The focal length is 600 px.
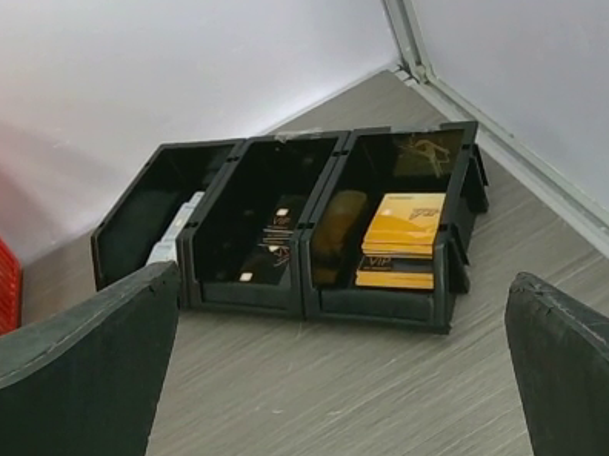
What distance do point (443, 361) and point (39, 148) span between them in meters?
0.553

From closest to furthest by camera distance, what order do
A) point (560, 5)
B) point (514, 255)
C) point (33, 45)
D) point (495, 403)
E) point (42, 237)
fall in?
point (495, 403) → point (560, 5) → point (514, 255) → point (33, 45) → point (42, 237)

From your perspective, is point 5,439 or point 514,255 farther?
point 514,255

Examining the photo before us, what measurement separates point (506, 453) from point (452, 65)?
45.8 centimetres

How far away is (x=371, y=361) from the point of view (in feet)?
1.529

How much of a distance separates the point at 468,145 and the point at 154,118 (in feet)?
1.415

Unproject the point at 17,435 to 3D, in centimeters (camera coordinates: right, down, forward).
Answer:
(-3.8, 2.7, 8.3)

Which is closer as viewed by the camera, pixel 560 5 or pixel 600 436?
pixel 600 436

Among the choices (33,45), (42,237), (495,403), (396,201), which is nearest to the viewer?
(495,403)

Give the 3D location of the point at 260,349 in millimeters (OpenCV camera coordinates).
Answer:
(-36, 103, 521)

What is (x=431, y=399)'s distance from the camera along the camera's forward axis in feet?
1.391

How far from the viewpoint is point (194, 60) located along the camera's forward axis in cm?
73.7

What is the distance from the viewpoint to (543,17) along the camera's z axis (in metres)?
0.462

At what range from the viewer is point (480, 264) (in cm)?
49.3

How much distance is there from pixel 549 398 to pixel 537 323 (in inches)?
0.61

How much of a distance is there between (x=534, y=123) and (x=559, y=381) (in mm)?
501

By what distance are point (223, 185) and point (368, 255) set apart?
156mm

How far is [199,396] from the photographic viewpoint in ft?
1.680

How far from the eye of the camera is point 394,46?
795 millimetres

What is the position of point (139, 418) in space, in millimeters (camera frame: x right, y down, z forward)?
(-34, 39, 128)

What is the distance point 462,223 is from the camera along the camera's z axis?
1.573 ft

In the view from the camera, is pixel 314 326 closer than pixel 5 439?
No

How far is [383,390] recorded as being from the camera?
17.54 inches
